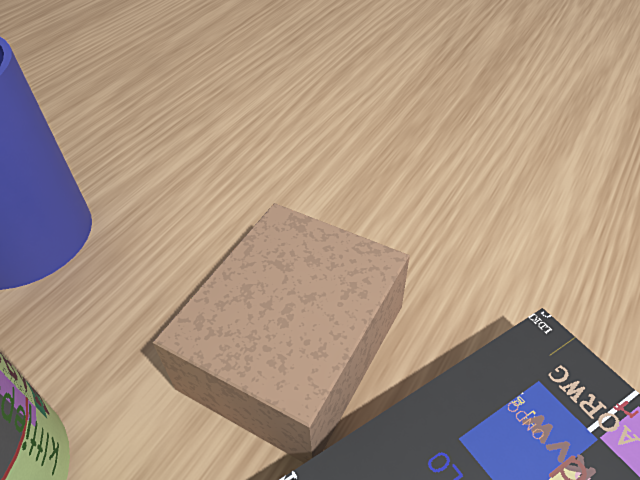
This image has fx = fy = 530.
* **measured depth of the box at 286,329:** 19.7 centimeters.
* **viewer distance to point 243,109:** 35.9 centimeters.
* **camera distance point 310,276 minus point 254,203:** -8.5 centimeters.
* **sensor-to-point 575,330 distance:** 23.8 centimeters.
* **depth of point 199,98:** 36.9 centimeters.
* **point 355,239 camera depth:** 22.6 centimeters.
